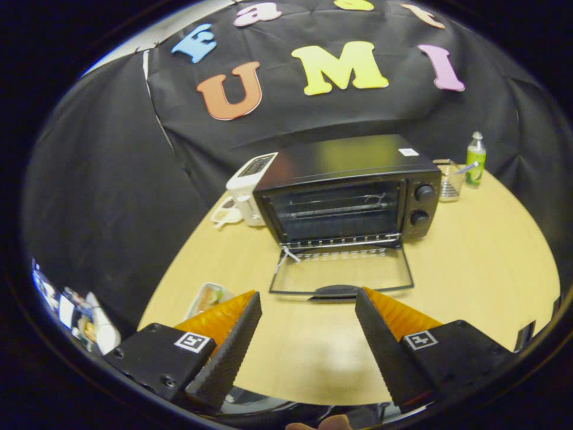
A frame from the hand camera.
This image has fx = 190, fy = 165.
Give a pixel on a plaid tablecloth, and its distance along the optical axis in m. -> This photo doesn't show any plaid tablecloth.
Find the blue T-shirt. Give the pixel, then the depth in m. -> I don't see a blue T-shirt.
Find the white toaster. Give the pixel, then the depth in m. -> x=247, y=188, 0.49 metres
